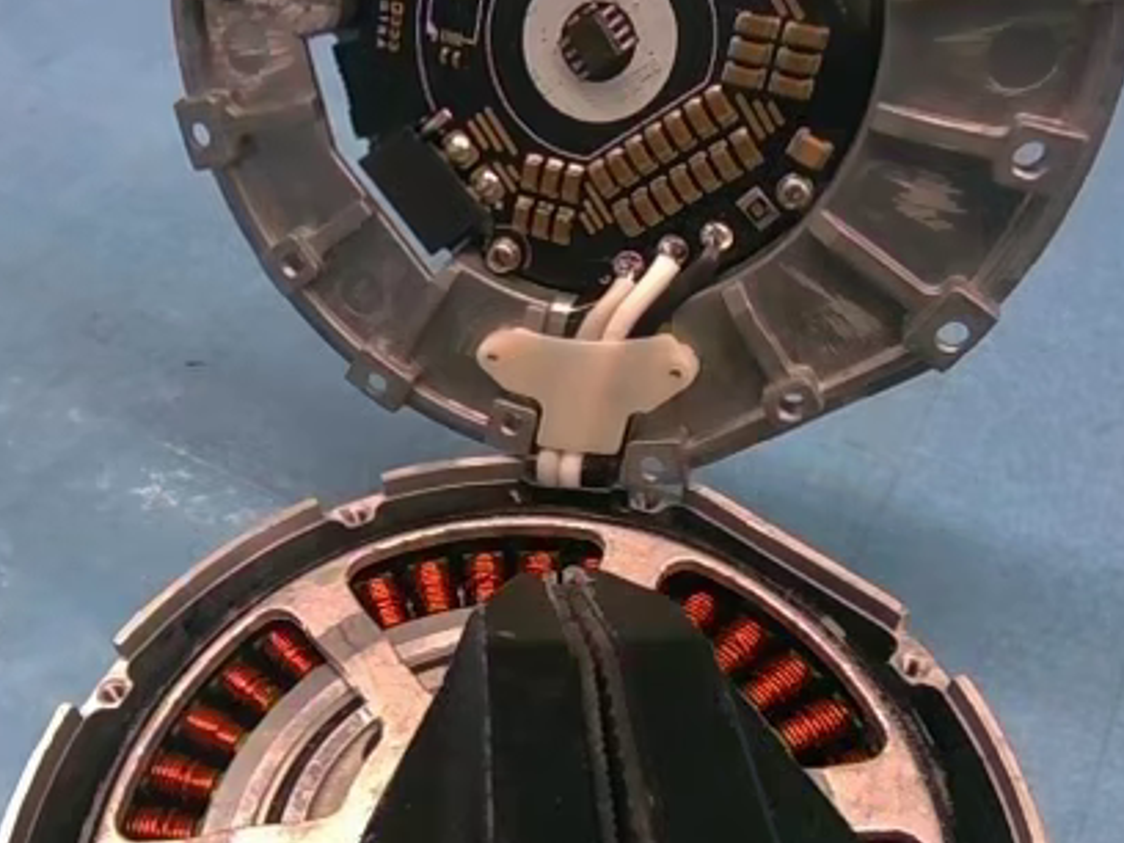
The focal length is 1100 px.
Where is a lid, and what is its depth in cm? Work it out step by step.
Location: (739, 100)
Edge pixels: (194, 162), (1089, 162)
Size in pixels = 1089 - 194 = 895 px
Actual size ≈ 9.1 cm
Distance = focal length * actual size / size in pixels = 1100 * 9.1 / 895 = 11.2 cm
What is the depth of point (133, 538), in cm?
17.3
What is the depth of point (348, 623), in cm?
11.8
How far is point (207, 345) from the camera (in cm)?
20.3
